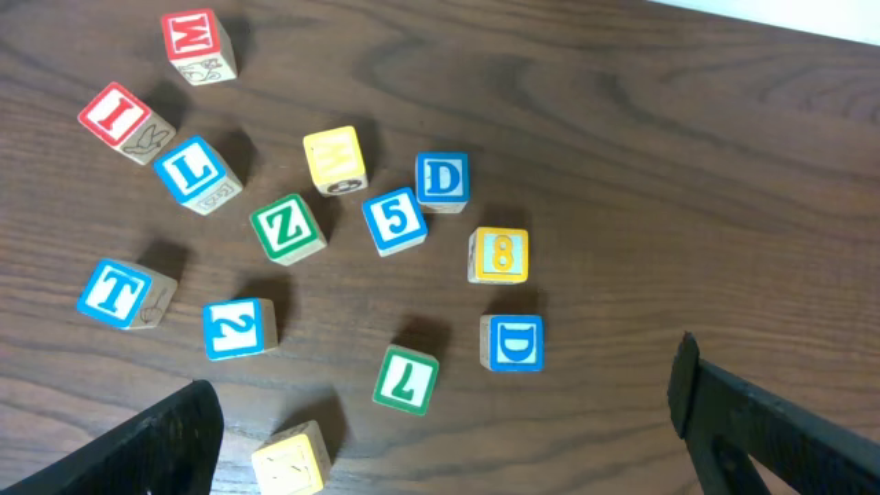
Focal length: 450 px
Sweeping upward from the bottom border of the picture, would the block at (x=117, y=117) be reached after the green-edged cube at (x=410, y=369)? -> yes
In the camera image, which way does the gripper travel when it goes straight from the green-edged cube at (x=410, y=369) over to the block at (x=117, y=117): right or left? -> left
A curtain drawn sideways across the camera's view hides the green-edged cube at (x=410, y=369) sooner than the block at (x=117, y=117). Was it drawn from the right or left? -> right
